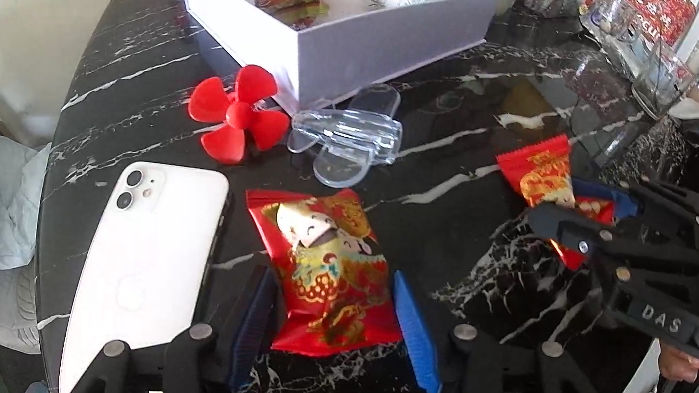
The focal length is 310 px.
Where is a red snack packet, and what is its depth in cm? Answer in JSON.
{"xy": [319, 244], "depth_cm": 10.5}
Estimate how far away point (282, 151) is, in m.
0.168
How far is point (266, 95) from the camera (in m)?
0.154
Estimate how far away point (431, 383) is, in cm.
6.2
